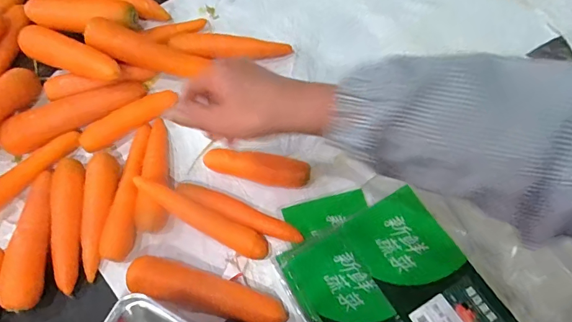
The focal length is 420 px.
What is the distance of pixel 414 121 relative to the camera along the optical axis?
11.96 inches

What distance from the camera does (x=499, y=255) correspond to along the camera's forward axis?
0.48 metres

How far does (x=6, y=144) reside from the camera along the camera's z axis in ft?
1.48

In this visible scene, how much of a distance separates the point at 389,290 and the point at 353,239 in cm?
6.7

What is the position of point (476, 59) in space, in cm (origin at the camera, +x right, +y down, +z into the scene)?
(12.9, -6.8, 30.8)

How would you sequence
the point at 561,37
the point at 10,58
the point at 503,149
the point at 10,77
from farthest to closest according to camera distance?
the point at 561,37 > the point at 10,58 > the point at 10,77 > the point at 503,149

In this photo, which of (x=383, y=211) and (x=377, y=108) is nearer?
(x=377, y=108)

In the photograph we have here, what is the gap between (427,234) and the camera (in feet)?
1.58

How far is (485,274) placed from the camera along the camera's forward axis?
472 millimetres

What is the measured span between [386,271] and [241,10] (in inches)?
15.52

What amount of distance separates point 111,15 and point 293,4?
24.5 centimetres

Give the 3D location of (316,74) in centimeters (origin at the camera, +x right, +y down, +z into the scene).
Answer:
(3.8, -11.1, 56.6)

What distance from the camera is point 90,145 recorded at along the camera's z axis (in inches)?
19.01

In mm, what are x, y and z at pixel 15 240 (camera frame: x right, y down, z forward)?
(-293, 86, 421)

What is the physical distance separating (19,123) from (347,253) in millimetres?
398

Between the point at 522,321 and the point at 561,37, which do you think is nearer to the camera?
the point at 522,321

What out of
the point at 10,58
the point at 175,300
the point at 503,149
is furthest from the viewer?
the point at 10,58

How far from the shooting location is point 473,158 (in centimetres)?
29.5

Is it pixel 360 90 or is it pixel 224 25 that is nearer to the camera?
pixel 360 90

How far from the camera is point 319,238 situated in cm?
47.0

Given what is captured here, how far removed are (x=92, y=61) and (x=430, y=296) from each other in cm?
45.6

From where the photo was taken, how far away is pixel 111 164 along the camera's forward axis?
18.49 inches

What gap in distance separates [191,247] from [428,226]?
0.886 feet
